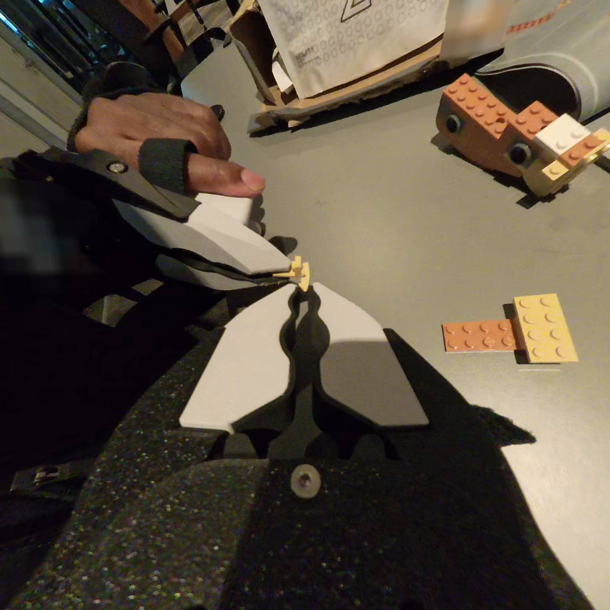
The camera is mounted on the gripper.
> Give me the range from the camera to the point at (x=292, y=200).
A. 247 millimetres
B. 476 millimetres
A
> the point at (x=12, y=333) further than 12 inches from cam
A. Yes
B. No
B
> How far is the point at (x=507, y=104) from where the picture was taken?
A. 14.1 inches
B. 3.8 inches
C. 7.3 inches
C
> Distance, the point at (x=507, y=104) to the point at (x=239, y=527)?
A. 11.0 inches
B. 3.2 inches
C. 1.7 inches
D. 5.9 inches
A
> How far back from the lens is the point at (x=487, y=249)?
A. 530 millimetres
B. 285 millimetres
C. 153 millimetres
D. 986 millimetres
C
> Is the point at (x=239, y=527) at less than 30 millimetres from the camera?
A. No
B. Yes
A
